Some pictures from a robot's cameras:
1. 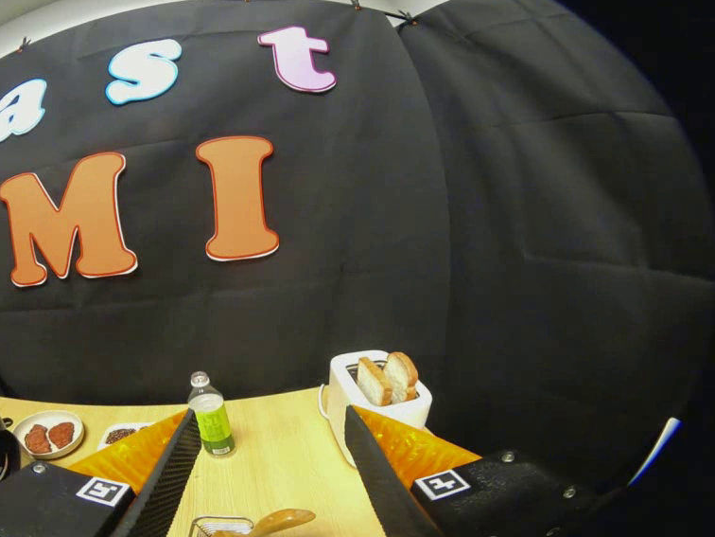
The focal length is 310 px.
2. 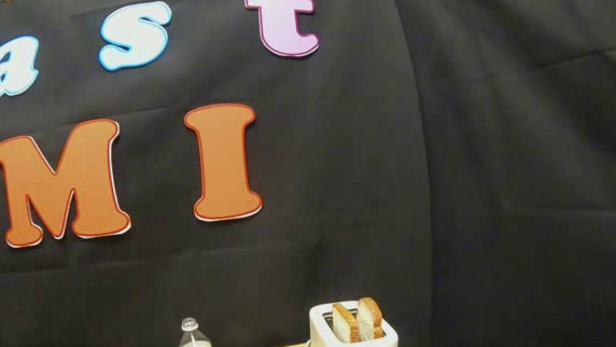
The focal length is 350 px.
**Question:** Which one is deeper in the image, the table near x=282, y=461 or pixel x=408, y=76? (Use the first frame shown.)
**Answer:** pixel x=408, y=76

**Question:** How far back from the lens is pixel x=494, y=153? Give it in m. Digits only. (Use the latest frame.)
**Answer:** 0.718

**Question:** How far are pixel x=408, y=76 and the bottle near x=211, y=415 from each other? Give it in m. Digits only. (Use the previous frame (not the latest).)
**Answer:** 1.041

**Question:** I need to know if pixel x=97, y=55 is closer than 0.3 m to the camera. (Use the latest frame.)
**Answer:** nope

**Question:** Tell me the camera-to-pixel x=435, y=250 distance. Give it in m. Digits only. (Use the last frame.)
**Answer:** 0.866

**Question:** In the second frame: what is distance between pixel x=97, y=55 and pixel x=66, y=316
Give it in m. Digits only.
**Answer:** 0.760

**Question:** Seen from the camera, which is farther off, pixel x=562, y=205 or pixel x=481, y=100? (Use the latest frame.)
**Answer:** pixel x=481, y=100

